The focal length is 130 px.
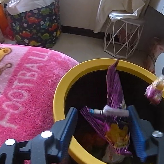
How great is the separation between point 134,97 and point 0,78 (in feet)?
1.163

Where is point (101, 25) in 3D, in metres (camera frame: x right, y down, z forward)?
(0.190, -0.571, 1.196)

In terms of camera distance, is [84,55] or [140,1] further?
[84,55]

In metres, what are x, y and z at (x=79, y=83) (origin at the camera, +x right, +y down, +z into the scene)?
(-0.005, 0.004, 0.272)

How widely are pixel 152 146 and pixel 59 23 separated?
138.5 centimetres

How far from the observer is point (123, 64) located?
0.310 m

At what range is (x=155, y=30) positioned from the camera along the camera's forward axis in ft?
3.791

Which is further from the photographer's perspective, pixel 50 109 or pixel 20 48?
pixel 20 48

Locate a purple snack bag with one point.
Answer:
(115,93)

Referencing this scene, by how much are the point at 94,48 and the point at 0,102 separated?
1208 mm

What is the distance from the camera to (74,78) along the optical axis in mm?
255

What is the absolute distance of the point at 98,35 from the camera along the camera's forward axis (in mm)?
1432

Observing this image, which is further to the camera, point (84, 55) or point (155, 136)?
point (84, 55)

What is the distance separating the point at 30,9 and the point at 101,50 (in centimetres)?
83.6

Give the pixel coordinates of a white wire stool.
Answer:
(123, 39)

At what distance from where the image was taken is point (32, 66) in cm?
29.8

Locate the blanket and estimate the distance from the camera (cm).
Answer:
(18,83), 26.1 cm

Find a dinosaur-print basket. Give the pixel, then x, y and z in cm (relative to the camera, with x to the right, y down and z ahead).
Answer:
(36, 29), at (-42.1, -46.6, 103.4)

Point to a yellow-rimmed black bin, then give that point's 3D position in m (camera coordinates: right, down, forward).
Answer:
(59, 97), at (-0.038, 0.026, 0.209)

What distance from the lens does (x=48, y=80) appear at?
0.279m

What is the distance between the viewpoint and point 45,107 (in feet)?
0.768

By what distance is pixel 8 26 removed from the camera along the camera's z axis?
4.374 ft
